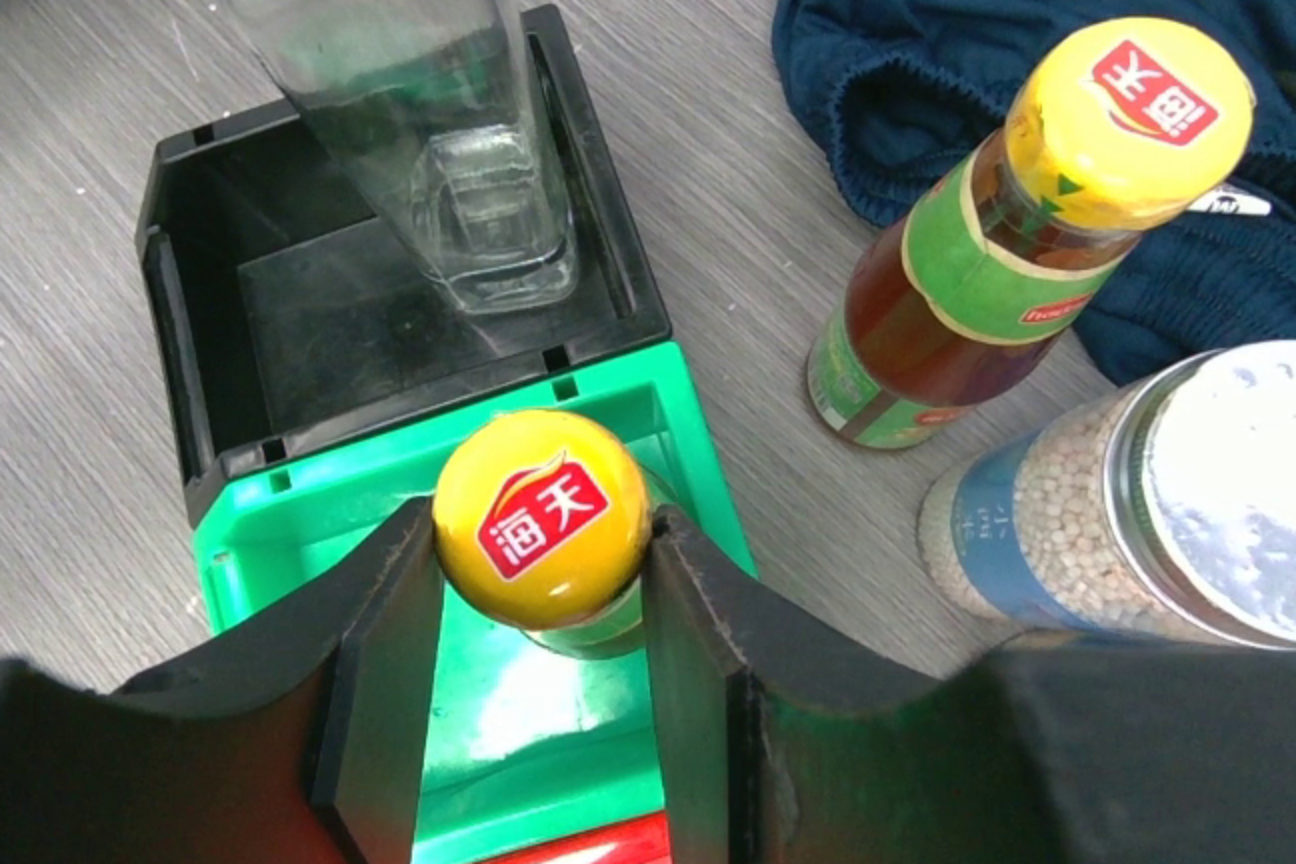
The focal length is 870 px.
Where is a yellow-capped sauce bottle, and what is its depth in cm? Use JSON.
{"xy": [1123, 137], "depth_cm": 13.3}
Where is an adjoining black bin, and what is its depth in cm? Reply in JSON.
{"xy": [321, 347], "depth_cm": 34.7}
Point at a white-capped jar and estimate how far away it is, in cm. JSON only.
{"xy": [1193, 517], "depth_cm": 15.8}
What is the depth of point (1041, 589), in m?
0.22
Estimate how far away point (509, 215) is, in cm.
25.6
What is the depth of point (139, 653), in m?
0.33
